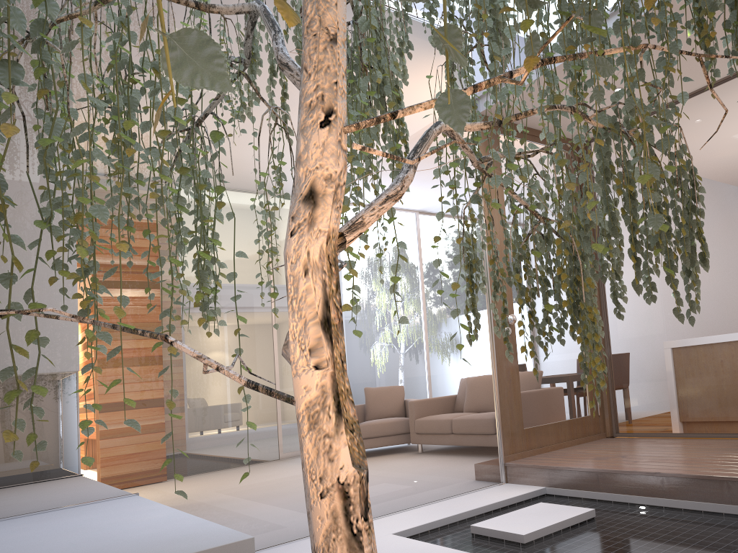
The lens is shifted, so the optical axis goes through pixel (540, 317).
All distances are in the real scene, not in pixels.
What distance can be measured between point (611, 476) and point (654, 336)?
4.75 ft

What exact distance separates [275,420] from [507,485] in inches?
62.0

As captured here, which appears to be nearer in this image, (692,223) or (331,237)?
(331,237)

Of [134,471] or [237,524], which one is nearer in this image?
[134,471]

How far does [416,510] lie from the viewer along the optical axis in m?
3.56

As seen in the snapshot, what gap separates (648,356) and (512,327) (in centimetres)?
110

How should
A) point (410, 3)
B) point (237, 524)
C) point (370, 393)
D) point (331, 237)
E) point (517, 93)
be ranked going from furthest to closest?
1. point (370, 393)
2. point (237, 524)
3. point (410, 3)
4. point (517, 93)
5. point (331, 237)

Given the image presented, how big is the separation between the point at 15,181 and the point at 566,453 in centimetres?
330

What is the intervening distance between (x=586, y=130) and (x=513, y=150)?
36 centimetres

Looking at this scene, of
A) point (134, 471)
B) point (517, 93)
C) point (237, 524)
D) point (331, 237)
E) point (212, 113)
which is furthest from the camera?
point (237, 524)

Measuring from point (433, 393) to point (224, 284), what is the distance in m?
1.36

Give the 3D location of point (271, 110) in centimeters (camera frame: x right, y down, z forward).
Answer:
(-79, -60, 176)

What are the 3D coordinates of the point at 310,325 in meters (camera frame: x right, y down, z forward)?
(-0.35, 0.01, 0.92)

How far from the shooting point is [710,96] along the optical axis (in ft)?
13.9

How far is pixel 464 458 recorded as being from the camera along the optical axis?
3.90m

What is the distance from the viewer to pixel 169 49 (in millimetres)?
432

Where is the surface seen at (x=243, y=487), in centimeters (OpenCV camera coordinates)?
(-143, 84, 297)

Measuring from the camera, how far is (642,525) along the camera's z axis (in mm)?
2898

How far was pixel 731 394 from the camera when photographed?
163 inches

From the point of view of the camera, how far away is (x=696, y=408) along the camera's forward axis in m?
4.34

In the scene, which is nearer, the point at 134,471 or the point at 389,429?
the point at 134,471

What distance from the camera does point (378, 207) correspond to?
105 cm

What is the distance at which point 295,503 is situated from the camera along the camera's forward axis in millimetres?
3135
